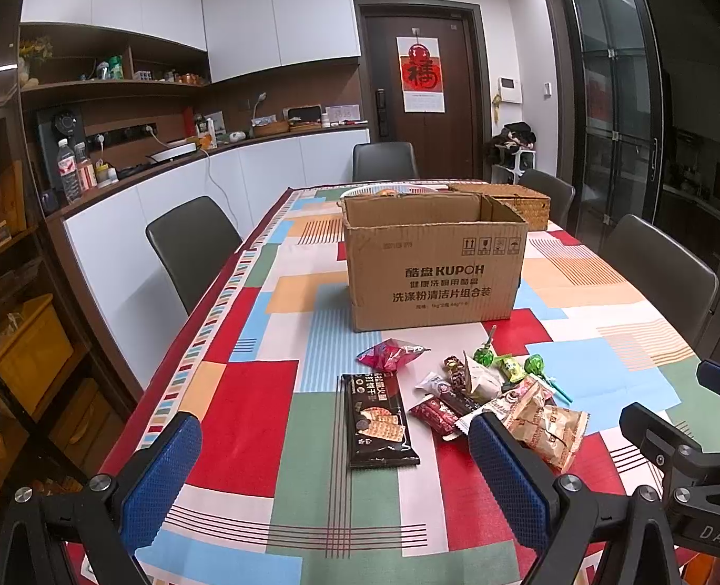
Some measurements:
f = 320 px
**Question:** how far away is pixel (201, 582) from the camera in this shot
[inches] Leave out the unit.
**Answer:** 6.1

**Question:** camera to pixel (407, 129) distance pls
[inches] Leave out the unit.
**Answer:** 93.4

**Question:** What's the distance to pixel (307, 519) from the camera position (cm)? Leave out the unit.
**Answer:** 21.8

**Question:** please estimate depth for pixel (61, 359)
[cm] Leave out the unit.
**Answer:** 70.2

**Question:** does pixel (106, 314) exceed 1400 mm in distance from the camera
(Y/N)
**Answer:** N

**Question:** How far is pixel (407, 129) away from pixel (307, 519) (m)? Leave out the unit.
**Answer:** 2.670

